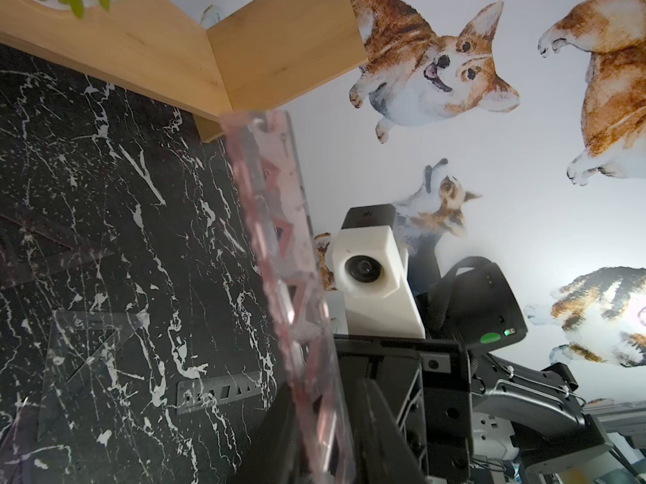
Relative to the camera, is the surface at (326, 39) nearer than the surface at (434, 223)? (yes/no) Answer: Yes.
Which is closer to the camera if you compare the surface at (82, 25) and the surface at (630, 105)? Answer: surface at (82, 25)
Measure the straight-line distance from the surface at (630, 105) to the surface at (242, 23). Report lengths in inches. No need to be exact. Digits only. Answer: 29
Could you estimate how far the surface at (556, 72) is from the camera, in inches? No need to be exact. Digits only. Answer: 23
Taking depth into account, what's the distance between the surface at (556, 72) and the surface at (434, 223), in inches? No need to be exact. Digits only. Answer: 15
Depth of the surface at (242, 23) from the viewer, in inches? No need to be exact. Digits only. Answer: 18
So how far away from us is the surface at (578, 256) in this picture, in inches? No need to be exact. Digits only. Answer: 24
Now find how far the surface at (326, 39) is from the surface at (82, 25). Report lengths in inches. No need to be exact. Digits only. Answer: 11
